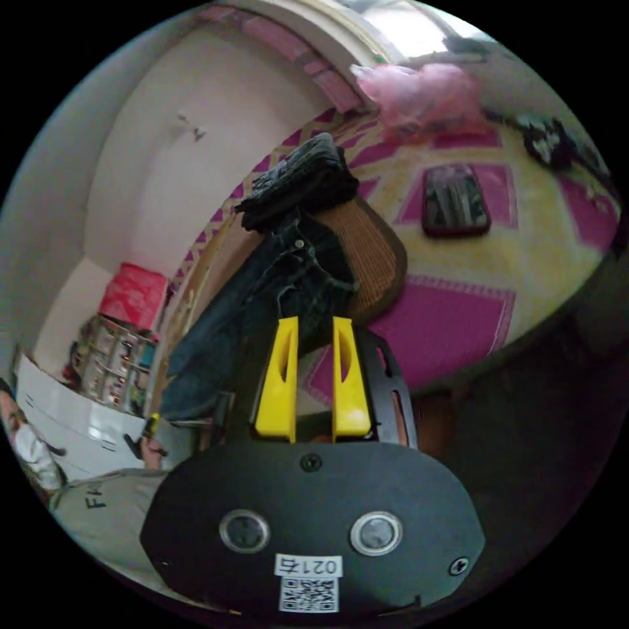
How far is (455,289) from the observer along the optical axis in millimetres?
222

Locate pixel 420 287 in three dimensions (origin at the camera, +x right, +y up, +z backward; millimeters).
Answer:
(164, 50, -260)

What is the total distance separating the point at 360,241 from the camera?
36.7 cm

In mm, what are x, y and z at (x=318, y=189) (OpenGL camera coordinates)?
(7, 340, -417)

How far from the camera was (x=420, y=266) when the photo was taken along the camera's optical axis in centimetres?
27.2

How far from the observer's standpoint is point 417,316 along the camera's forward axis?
0.247 m

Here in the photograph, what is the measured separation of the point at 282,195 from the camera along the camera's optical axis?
1.570 ft

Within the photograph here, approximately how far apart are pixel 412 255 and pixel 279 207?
41.3 cm

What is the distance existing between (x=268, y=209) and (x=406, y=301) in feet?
1.641

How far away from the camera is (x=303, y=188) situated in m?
0.436

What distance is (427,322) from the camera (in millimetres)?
235

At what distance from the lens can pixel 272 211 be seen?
20.07 inches

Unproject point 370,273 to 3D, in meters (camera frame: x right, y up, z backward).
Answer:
(0.099, 0.082, -0.318)

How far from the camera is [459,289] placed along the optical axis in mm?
216
